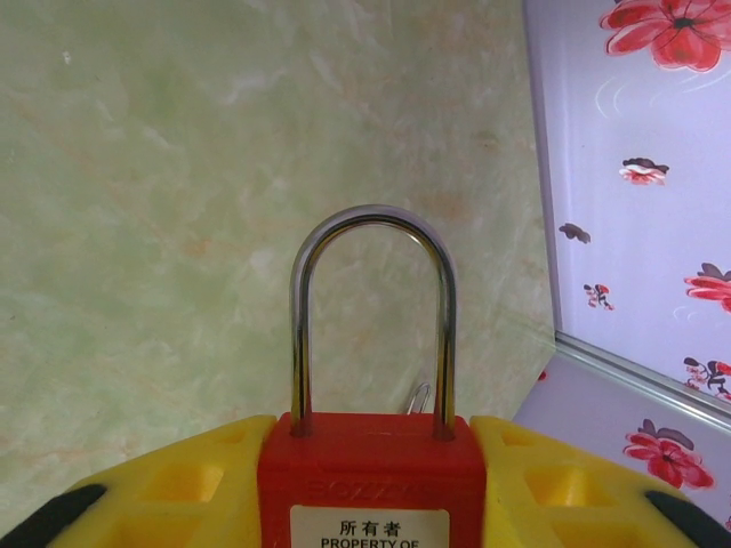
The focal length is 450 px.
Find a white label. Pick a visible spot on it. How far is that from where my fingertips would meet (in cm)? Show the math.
Where the fingertips would meet: pixel (370, 414), depth: about 9.5 cm
White label: pixel (318, 528), depth: about 7.4 cm
Forward = object depth - fingertip depth = 7.4 - 9.5 = -2.1 cm
Right of the fingertips: about -0.9 cm
Down from the fingertips: about 1.2 cm
Straight-line distance = sqrt(forward^2 + right^2 + down^2) = sqrt((-2.1)^2 + (-0.9)^2 + 1.2^2) = 2.6 cm
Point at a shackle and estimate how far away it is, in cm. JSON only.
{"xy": [390, 216], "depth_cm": 7.7}
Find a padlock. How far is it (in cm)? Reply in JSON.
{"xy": [351, 480], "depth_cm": 7.2}
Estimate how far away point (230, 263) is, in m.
0.255
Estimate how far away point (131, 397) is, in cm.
23.9
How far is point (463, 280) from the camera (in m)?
0.463
